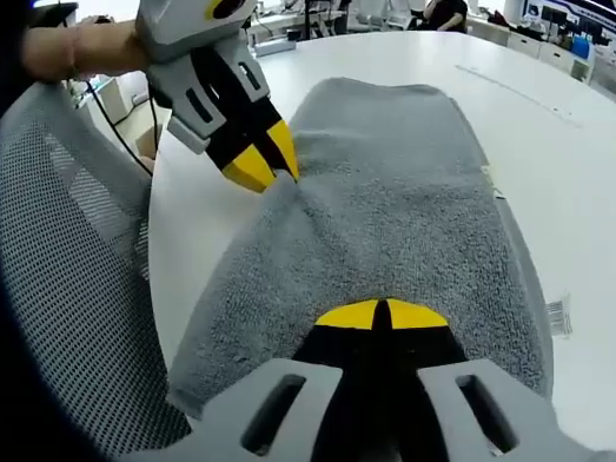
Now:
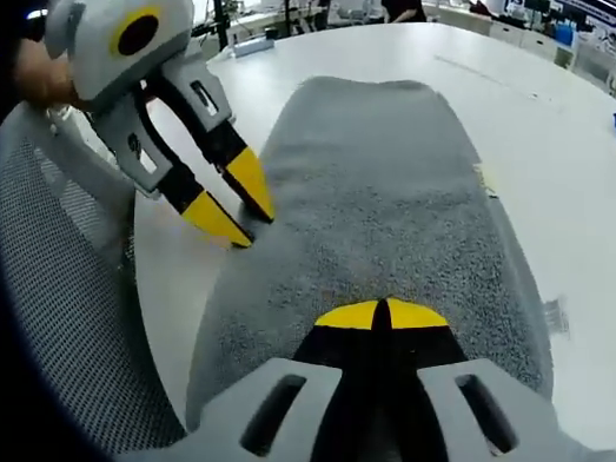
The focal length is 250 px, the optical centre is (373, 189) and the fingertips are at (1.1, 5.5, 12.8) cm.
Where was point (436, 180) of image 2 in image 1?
[445, 178]
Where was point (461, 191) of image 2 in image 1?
[469, 189]
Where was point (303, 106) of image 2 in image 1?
[320, 103]
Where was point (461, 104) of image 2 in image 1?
[473, 110]
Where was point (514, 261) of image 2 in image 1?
[519, 258]
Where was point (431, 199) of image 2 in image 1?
[439, 195]
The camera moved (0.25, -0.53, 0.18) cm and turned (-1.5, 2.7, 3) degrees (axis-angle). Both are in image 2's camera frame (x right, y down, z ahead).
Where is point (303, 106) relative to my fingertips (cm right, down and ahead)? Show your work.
Same point in image 1: (320, 103)
Lens distortion: small
With the camera's turn undone = (320, 103) rotated by (1.5, -2.7, -3) degrees = (302, 98)
Shift in y = 98 - 106 = -8 px, too small to triangulate
Depth ≈ 26.7 cm
Right of the camera ≈ -8.1 cm
Down from the camera ≈ -9.5 cm
Offset = (right, down, depth) - fingertips = (-8.1, -9.5, 26.7) - (1.1, 5.5, 12.8) = (-9.2, -15.0, 13.9) cm
Between the fingers? no
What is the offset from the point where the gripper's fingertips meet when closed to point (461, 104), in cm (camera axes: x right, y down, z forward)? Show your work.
Same point in image 1: (473, 110)
Lens distortion: too large to triangulate
Depth ≈ 30.2 cm
Right of the camera ≈ 11.5 cm
Down from the camera ≈ -11.3 cm
Offset = (right, down, depth) - fingertips = (11.5, -11.3, 30.2) - (1.1, 5.5, 12.8) = (10.4, -16.8, 17.4) cm
Between the fingers? no
